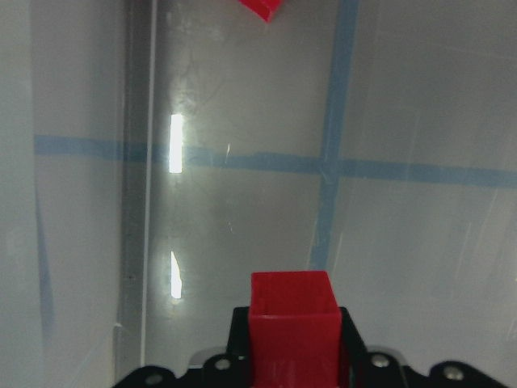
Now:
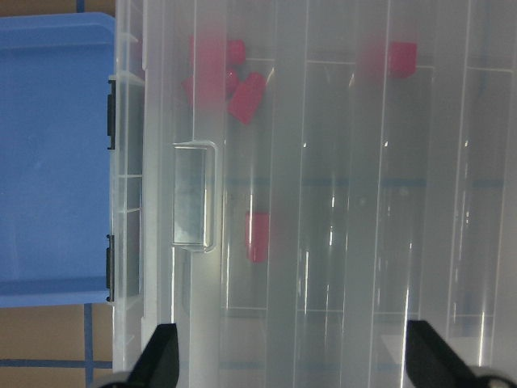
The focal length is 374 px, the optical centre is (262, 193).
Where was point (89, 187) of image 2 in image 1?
out of view
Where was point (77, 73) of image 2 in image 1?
out of view
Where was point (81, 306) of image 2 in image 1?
out of view
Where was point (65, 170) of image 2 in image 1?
out of view
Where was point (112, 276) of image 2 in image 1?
out of view
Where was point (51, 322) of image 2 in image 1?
out of view
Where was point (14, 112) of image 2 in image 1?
out of view
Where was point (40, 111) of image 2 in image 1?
out of view
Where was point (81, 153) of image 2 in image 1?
out of view
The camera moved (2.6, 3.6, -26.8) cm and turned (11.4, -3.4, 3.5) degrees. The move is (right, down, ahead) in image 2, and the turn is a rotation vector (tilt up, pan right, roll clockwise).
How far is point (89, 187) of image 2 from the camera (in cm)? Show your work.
Same point in image 1: out of view, so can't triangulate
Estimated depth ≈ 45.8 cm
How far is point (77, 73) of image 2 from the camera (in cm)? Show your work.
Same point in image 1: out of view, so can't triangulate
Estimated depth ≈ 44.8 cm
